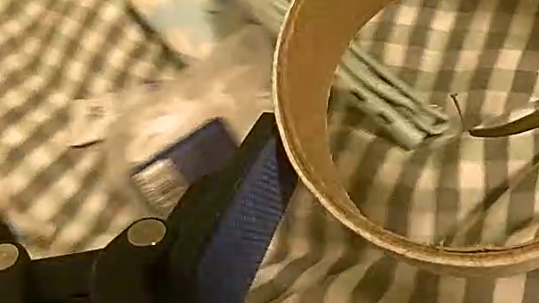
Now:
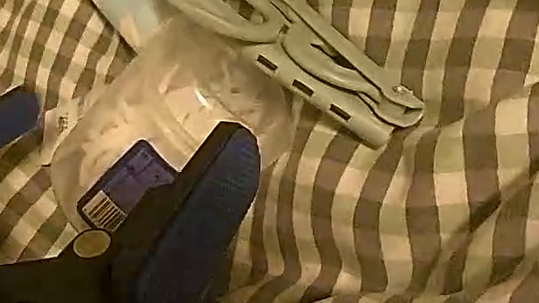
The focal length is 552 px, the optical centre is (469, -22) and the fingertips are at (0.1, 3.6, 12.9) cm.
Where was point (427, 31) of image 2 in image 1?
[452, 65]
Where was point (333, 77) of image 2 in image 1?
[382, 90]
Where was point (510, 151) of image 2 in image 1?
[519, 148]
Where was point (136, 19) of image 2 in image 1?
[188, 32]
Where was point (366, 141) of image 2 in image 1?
[401, 143]
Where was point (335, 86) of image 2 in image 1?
[383, 97]
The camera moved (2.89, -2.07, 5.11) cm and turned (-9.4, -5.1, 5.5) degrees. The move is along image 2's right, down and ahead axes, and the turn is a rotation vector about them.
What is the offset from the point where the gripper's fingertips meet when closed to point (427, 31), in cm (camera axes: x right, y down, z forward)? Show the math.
Match in image 1: (452, 65)
Lens distortion: small
Without the rotation = (452, 65) rotated by (9.4, 5.1, -5.5) degrees = (505, -27)
Shift in x = 505 − 427 = 78 px
Pixels from centre = 505 − 469 = 36 px
Depth = (focal length × move right − pixels from centre × move ahead) / shift = (552 × 2.89 − 36 × 5.11) / 78 = (1595.28 − 183.96) / 78 = 1411.32 / 78 = 18.1 cm
Right of the camera = (x − centre x) × depth / focal length = (427 − 469) × 18.1 / 552 = -1.4 cm
Down from the camera = (y − centre y) × depth / focal length = (31 − (-22)) × 18.1 / 552 = 1.7 cm
Offset = (right, down, depth) − fingertips = (-1.4, 1.7, 18.1) − (0.1, 3.6, 12.9) = (-1.5, -1.9, 5.2) cm
Would the fingertips close on that exact spot? no
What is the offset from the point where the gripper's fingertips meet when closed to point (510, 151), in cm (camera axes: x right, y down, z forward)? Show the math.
Match in image 1: (519, 148)
Lens distortion: small
Without the rotation = (519, 148) rotated by (9.4, 5.1, -5.5) degrees = (578, 47)
Shift in y = 47 − 151 = -104 px
Pixels from centre = 47 − (-22) = 69 px
Depth = (focal length × move down − pixels from centre × move ahead) / shift = (552 × (-2.07) − 69 × 5.11) / (-104) = (-1142.64 − 352.59) / (-104) = -1495.23 / (-104) = 14.4 cm
Right of the camera = (x − centre x) × depth / focal length = (510 − 469) × 14.4 / 552 = 1.1 cm
Down from the camera = (y − centre y) × depth / focal length = (151 − (-22)) × 14.4 / 552 = 4.5 cm
Offset = (right, down, depth) − fingertips = (1.1, 4.5, 14.4) − (0.1, 3.6, 12.9) = (1.0, 0.9, 1.5) cm
Would the fingertips close on that exact spot? maybe
